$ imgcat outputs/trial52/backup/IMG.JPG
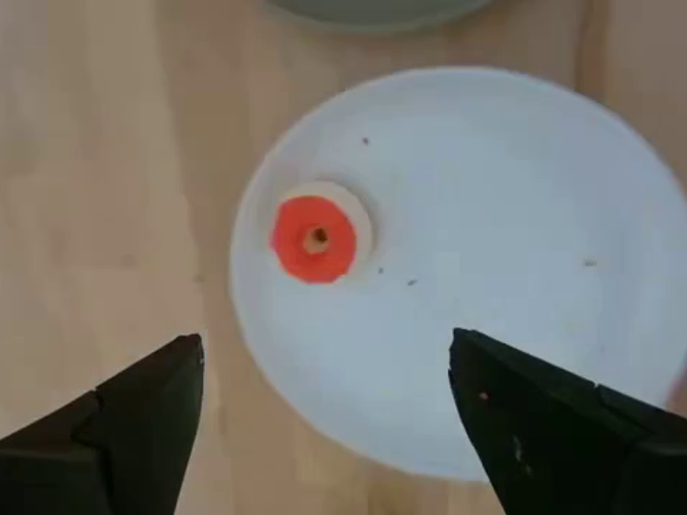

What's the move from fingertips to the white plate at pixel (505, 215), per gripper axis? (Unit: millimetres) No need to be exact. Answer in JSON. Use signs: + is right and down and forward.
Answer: {"right_mm": 89, "down_mm": -6, "forward_mm": 102}
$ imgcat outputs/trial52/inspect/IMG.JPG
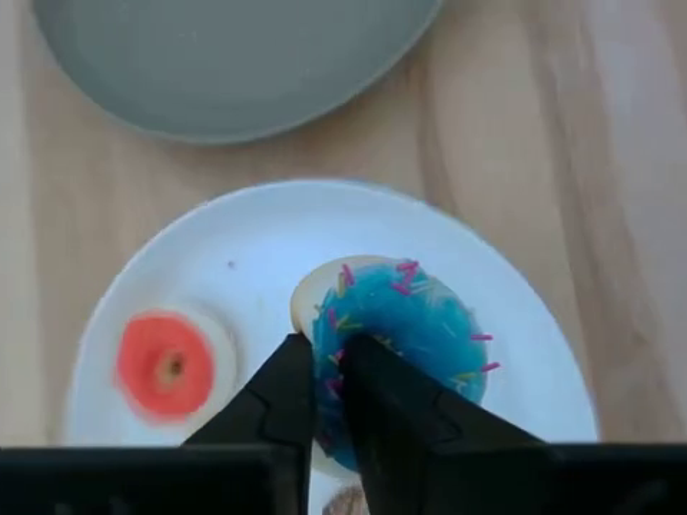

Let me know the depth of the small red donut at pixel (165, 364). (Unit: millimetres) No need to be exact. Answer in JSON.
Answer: {"estimate_mm": 186}
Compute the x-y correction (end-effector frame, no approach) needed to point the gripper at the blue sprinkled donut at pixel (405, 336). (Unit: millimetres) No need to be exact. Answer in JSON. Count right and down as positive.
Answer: {"right_mm": 17, "down_mm": -6}
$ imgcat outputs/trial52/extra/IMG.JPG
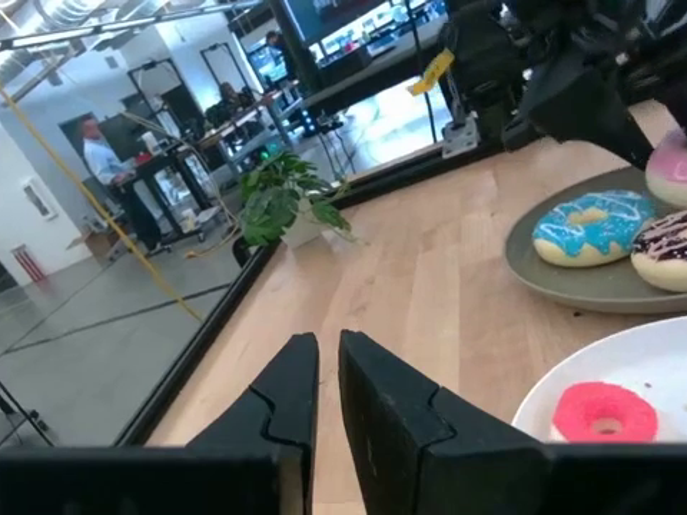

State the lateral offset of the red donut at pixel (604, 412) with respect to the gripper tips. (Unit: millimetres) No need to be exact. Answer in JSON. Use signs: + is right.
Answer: {"right_mm": 150}
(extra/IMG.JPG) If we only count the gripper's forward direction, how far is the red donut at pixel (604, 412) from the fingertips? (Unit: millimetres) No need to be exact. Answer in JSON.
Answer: {"estimate_mm": 92}
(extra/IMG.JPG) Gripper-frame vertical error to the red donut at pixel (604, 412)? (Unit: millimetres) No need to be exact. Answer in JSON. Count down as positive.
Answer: {"down_mm": 92}
